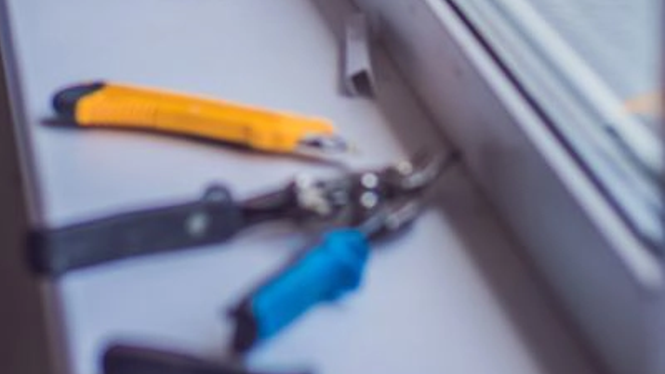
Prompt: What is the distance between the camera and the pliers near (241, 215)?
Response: Approximately 1.19 m

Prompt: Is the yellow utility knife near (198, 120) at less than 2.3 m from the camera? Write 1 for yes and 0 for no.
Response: 1

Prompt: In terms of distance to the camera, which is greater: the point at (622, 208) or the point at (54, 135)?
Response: The point at (54, 135)

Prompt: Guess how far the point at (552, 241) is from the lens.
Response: Approximately 1.14 m

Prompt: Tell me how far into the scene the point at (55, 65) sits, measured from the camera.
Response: Approximately 1.43 m

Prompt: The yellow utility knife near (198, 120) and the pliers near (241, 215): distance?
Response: Approximately 0.12 m

